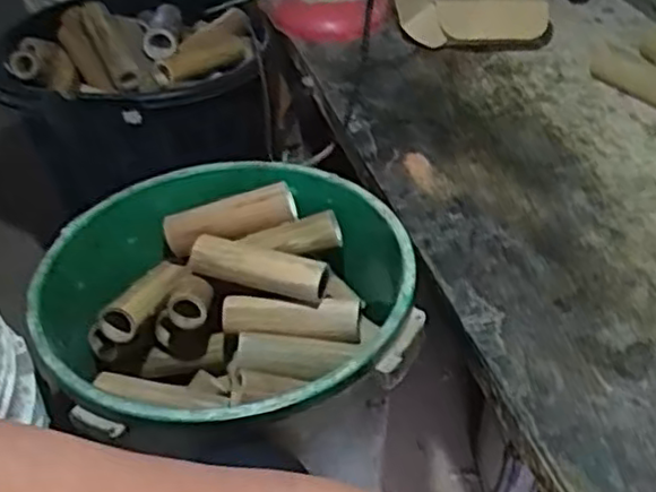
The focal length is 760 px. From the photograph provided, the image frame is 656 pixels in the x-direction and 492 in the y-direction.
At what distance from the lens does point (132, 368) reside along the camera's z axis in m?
1.05

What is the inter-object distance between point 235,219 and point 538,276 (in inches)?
16.63

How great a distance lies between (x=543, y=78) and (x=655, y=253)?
457mm

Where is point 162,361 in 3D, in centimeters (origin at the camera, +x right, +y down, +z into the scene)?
(-23.0, 16.1, 106.0)

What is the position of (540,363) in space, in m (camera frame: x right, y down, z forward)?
(0.223, 0.124, 0.786)

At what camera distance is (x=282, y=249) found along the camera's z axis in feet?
3.35

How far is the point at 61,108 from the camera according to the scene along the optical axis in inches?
50.46

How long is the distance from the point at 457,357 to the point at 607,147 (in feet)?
1.73

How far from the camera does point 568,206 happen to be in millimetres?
998

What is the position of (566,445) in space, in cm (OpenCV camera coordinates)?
(22.6, 18.9, 70.8)

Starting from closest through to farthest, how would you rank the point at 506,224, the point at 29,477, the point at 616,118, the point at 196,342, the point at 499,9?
the point at 29,477 → the point at 506,224 → the point at 196,342 → the point at 616,118 → the point at 499,9

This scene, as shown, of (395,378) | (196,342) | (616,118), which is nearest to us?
(395,378)

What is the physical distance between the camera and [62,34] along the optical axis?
4.430 feet

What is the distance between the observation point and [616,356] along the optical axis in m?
0.80

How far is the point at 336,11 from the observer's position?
134.6 centimetres

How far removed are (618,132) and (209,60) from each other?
2.353 ft

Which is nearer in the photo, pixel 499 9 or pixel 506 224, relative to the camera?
pixel 506 224

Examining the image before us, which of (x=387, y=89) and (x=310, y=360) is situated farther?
(x=387, y=89)

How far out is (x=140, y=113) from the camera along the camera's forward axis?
1264mm

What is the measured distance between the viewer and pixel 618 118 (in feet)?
3.81

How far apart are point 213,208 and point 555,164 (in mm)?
490

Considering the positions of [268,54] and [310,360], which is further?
[268,54]

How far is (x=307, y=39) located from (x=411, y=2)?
224 mm
